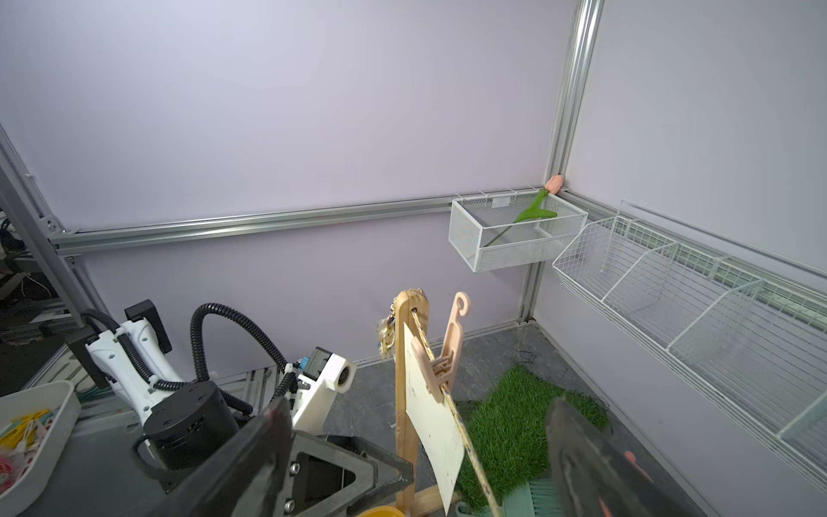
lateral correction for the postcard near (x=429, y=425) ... Right by 1.1 cm.
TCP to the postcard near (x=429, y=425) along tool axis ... 10.9 cm.
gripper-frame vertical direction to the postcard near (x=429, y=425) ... Down.
